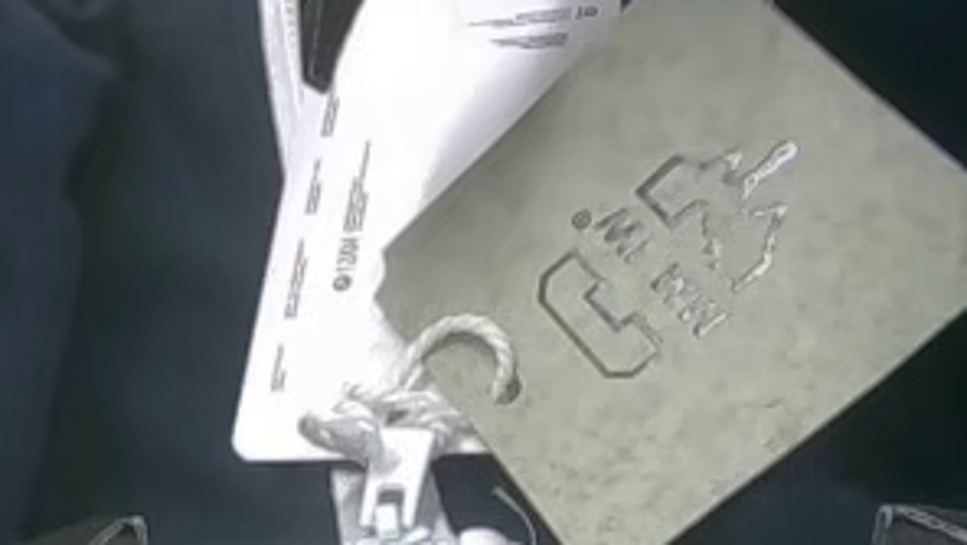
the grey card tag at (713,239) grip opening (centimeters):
7.1
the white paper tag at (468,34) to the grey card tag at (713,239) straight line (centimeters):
7.0
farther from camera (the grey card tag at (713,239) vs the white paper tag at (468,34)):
white paper tag
